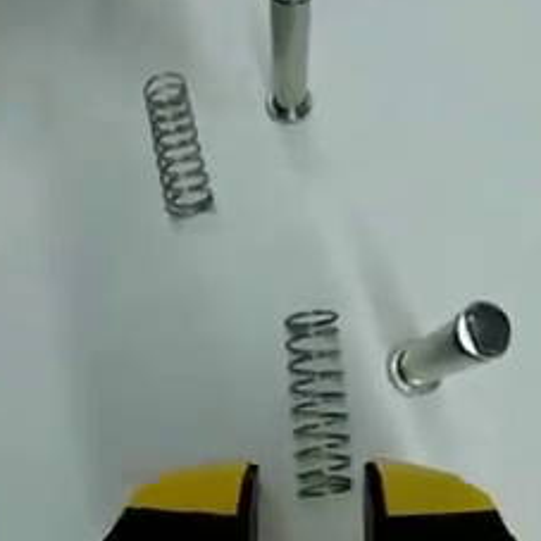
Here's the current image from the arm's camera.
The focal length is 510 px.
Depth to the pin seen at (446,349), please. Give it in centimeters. 9.7 centimeters.
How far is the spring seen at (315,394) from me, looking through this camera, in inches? 5.5 inches.
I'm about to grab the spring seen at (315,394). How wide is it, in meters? 0.017 meters.
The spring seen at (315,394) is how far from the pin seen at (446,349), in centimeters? 5.4 centimeters.
